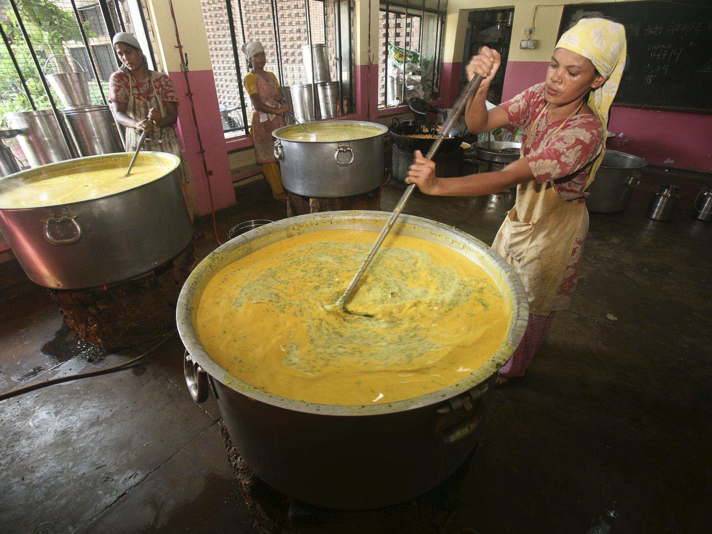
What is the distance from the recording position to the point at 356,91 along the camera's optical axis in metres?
6.91

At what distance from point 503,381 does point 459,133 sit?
14.8ft

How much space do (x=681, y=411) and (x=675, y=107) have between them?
6.94m

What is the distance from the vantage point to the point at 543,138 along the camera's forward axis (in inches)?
65.2

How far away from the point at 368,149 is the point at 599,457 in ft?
9.27

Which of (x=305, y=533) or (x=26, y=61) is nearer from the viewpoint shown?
(x=305, y=533)

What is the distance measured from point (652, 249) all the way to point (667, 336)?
1.85 metres

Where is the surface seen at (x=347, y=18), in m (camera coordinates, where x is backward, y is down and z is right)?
(-6.34, -4.51, -0.15)

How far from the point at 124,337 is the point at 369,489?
2.34 metres

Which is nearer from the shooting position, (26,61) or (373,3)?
(26,61)

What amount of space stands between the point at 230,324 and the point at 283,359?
31cm

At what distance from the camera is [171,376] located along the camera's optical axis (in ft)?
8.36

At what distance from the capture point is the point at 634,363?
2556mm

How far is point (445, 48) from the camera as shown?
9.18 meters

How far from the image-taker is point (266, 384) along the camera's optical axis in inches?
44.6

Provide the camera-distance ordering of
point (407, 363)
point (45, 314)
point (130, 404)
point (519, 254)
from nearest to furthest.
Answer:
point (407, 363), point (519, 254), point (130, 404), point (45, 314)

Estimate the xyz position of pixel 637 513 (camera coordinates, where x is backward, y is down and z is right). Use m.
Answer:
(-1.72, 1.24, 1.41)

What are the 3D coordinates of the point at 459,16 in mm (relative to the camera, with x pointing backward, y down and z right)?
(-8727, -6314, 2623)

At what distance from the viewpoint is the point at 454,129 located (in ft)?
21.8

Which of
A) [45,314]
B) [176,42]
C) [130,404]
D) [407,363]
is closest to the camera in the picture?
[407,363]

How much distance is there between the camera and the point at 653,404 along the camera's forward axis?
7.36 feet

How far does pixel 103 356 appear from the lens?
8.95 ft
